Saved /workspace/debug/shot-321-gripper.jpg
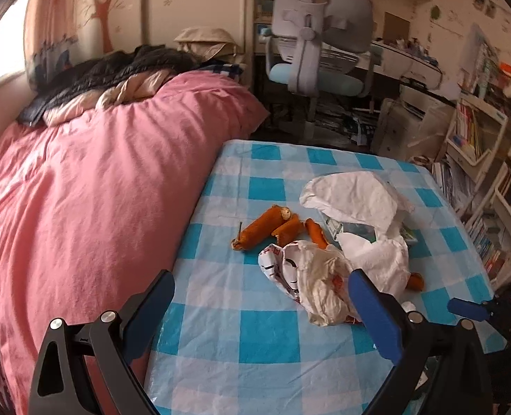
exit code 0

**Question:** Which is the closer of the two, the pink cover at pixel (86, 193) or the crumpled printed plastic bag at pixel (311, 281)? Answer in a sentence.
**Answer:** Of the pink cover at pixel (86, 193) and the crumpled printed plastic bag at pixel (311, 281), the lower depth value goes to the crumpled printed plastic bag.

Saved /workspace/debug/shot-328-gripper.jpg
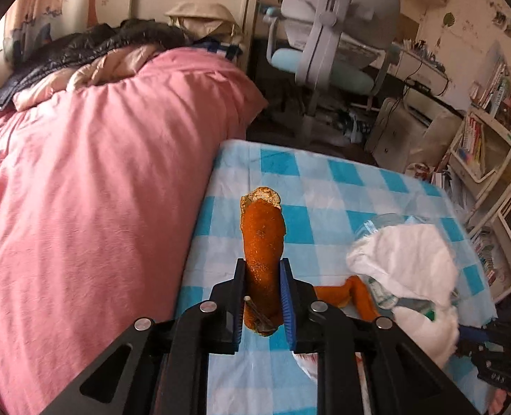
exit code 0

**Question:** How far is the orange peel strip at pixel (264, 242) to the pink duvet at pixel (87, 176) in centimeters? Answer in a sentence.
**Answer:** The direct distance between the orange peel strip at pixel (264, 242) and the pink duvet at pixel (87, 176) works out to 19.6 centimeters.

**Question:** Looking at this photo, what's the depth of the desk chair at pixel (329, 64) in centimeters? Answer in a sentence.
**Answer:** Seen from the camera, the desk chair at pixel (329, 64) lies at a depth of 47.4 centimeters.

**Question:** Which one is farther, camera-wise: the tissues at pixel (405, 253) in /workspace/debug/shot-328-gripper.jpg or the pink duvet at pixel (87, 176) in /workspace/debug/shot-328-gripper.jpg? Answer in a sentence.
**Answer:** In terms of distance to the camera, between the tissues at pixel (405, 253) in /workspace/debug/shot-328-gripper.jpg and the pink duvet at pixel (87, 176) in /workspace/debug/shot-328-gripper.jpg the larger belongs to the pink duvet.

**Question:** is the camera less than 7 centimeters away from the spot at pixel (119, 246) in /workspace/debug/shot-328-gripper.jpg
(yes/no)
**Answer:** No

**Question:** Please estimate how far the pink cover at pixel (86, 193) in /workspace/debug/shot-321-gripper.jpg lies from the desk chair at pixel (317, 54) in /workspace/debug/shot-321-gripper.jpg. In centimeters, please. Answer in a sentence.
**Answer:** Taking depth into account, the pink cover at pixel (86, 193) in /workspace/debug/shot-321-gripper.jpg and the desk chair at pixel (317, 54) in /workspace/debug/shot-321-gripper.jpg are 71.3 centimeters apart.

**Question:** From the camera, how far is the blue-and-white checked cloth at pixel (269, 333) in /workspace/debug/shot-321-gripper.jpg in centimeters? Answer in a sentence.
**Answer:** The z-distance from the camera to the blue-and-white checked cloth at pixel (269, 333) in /workspace/debug/shot-321-gripper.jpg is 18.2 centimeters.

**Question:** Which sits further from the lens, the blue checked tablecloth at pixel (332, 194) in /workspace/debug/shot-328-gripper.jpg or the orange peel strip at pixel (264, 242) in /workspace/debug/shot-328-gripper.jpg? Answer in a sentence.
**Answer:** Given the orange peel strip at pixel (264, 242) in /workspace/debug/shot-328-gripper.jpg and the blue checked tablecloth at pixel (332, 194) in /workspace/debug/shot-328-gripper.jpg, the farther one from the lens is the blue checked tablecloth.

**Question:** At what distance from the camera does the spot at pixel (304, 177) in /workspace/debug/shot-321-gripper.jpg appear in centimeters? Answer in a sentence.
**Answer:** Looking through the camera, the spot at pixel (304, 177) in /workspace/debug/shot-321-gripper.jpg is about 36.6 centimeters away.

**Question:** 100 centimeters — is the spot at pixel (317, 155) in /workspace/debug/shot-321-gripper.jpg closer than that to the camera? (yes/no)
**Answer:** Yes

